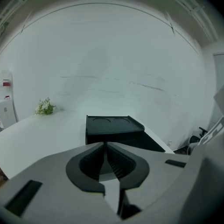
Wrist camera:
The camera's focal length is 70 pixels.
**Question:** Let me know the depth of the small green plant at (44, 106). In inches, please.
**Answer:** That's 13.5 inches.

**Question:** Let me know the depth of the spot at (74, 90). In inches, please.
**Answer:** That's 18.8 inches.

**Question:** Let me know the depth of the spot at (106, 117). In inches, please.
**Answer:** That's 12.9 inches.

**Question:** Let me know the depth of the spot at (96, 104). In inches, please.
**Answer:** That's 21.1 inches.

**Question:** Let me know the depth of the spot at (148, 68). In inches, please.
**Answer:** That's 19.3 inches.

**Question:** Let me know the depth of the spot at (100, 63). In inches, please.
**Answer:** That's 17.4 inches.

